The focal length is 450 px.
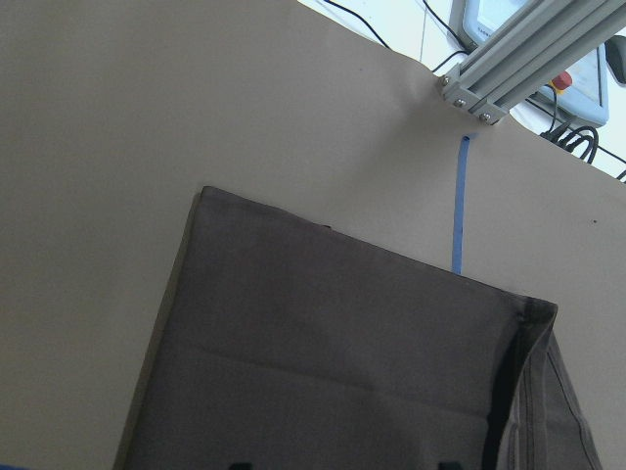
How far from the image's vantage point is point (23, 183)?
0.266 metres

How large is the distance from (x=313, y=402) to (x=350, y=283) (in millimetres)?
89

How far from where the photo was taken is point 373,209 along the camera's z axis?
0.371m

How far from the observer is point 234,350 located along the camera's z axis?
0.284 meters

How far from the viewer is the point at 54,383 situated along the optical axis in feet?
0.784

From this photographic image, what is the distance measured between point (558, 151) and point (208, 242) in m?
0.420

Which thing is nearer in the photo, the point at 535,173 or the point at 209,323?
the point at 209,323

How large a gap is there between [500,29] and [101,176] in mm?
346

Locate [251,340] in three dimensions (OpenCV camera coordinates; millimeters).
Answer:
(-39, 66, 291)

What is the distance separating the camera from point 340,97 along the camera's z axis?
1.302 ft

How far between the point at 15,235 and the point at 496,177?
40.4 centimetres

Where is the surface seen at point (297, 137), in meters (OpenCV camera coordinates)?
(-0.012, -0.080, 0.363)

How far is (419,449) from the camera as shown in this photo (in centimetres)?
31.4

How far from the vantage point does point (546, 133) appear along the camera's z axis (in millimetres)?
602

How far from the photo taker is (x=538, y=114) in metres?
0.695

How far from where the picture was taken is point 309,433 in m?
0.286

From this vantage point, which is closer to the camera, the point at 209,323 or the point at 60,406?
the point at 60,406

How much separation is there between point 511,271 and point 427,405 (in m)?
0.158

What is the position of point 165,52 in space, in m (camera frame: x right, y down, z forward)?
(-0.109, -0.137, 0.337)

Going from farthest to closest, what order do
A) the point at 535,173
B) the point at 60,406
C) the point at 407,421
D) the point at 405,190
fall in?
the point at 535,173
the point at 405,190
the point at 407,421
the point at 60,406

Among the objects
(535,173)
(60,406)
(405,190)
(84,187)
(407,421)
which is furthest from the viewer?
(535,173)

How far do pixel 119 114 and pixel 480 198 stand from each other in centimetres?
31.8

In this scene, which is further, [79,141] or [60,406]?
[79,141]
